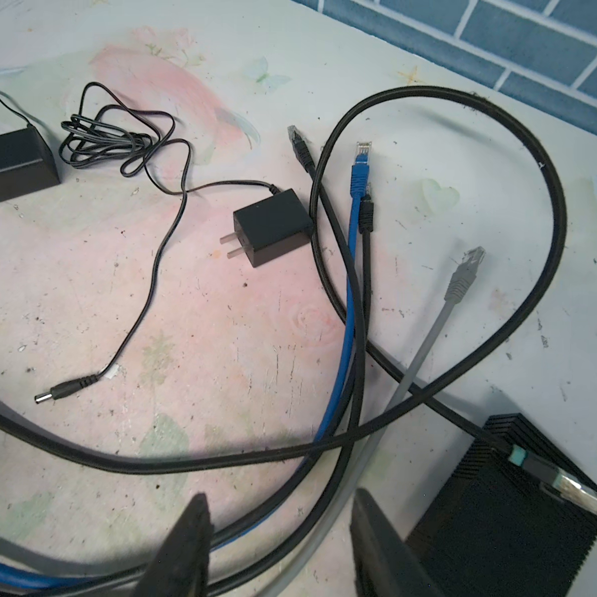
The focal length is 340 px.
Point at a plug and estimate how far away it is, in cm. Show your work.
Location: (273, 224)
Endpoints: (253, 204), (277, 256)
Size in pixels = sqrt((277 - 253)**2 + (256 - 204)**2) = 57 px
Actual size ~ 4.0 cm
Depth = focal length * actual size / size in pixels = 340 * 4.0 / 57 = 23.9 cm
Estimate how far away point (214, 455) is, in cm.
21.2
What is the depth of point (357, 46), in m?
0.354
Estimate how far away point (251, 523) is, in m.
0.193
